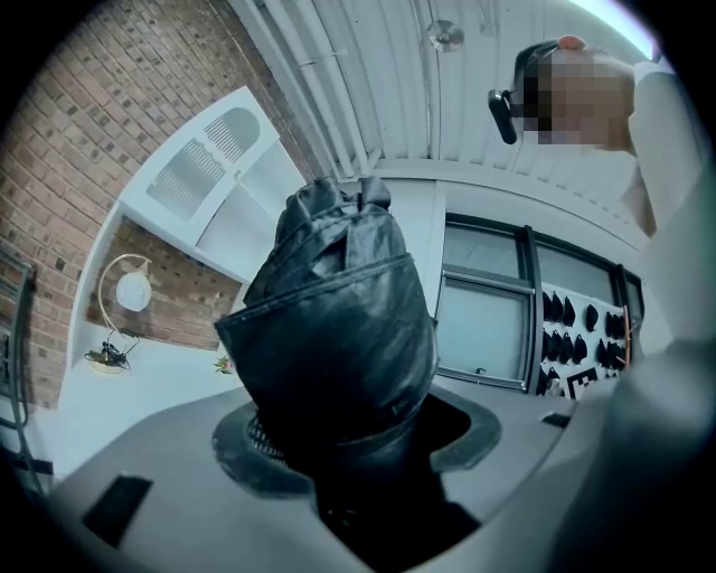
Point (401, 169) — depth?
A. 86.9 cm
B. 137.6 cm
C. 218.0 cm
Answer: B
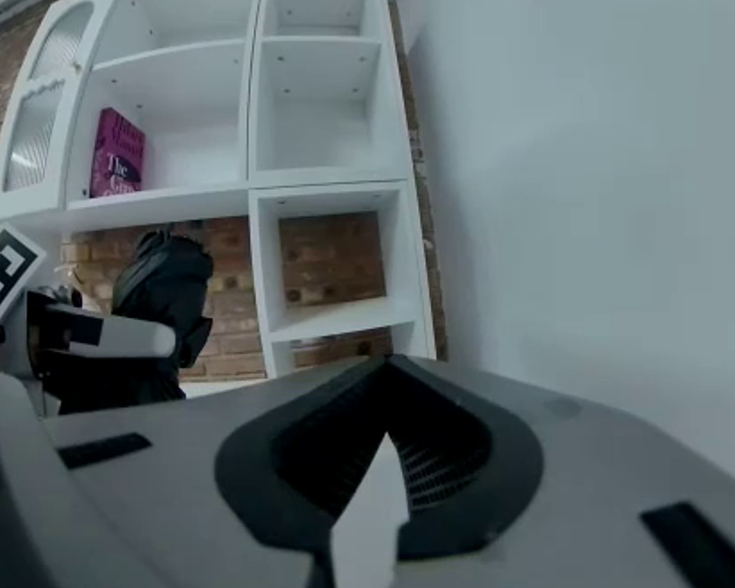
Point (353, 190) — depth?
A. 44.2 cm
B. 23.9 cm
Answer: A
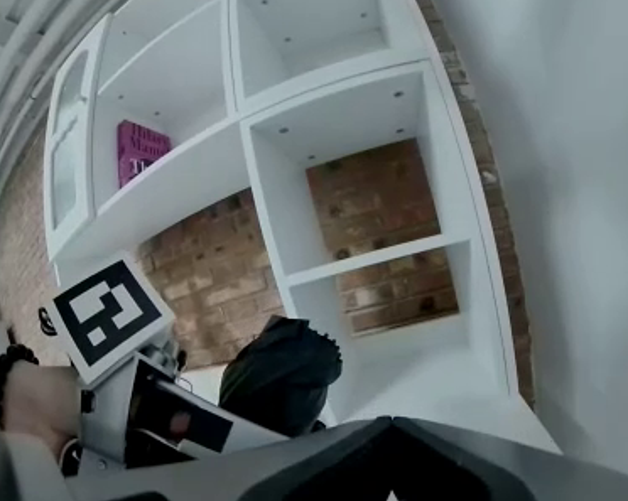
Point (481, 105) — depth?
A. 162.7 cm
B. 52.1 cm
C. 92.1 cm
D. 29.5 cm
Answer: B
